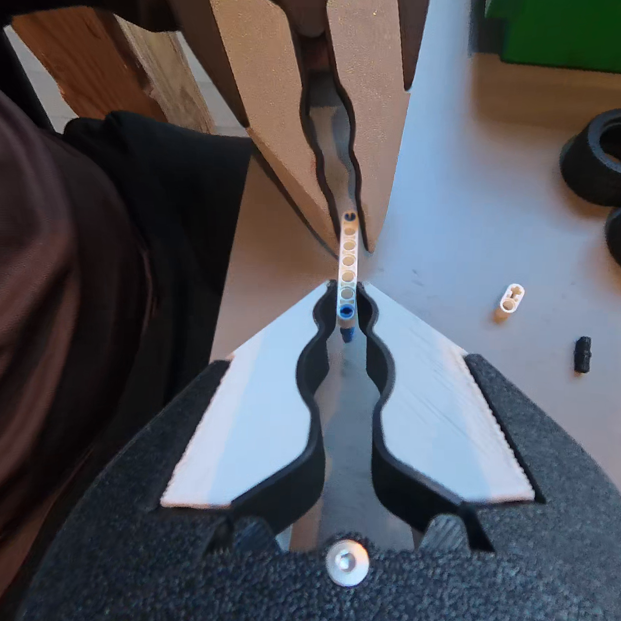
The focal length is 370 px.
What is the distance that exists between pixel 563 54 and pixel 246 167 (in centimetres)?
25.5

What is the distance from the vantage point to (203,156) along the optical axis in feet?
1.165

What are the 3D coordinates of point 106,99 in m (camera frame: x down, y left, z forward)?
(-0.400, 0.378, 0.779)

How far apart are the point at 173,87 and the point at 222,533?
948 millimetres

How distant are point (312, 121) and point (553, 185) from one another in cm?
13.7

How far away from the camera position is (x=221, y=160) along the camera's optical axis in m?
0.356

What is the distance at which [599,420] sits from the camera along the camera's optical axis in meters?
0.145

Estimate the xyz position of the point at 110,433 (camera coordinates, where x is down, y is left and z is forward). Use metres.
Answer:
(0.079, 0.124, 0.250)

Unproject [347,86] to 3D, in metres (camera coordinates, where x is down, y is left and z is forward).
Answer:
(-0.082, -0.015, 0.140)

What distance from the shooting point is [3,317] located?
192mm

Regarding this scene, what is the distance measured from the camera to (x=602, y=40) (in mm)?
191

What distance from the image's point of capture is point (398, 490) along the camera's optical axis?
2.70 inches

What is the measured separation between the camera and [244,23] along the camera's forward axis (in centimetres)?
13.9

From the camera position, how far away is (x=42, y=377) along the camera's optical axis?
8.41 inches

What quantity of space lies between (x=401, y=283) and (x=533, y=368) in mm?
71

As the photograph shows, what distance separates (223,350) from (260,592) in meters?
0.133

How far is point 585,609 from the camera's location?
4.2 cm

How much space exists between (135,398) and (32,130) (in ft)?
0.584
